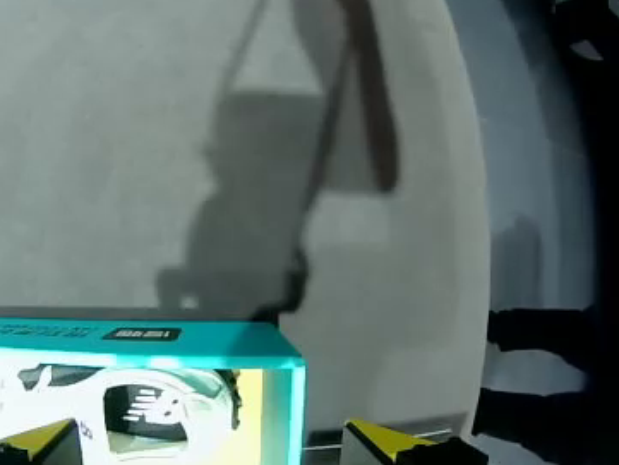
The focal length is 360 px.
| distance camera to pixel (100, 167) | 313 millimeters |
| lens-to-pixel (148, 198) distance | 322 millimeters |
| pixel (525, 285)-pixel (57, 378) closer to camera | pixel (57, 378) |
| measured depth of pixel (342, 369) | 355 millimeters |
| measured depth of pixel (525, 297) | 1367 millimeters |
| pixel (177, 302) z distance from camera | 320 millimeters |
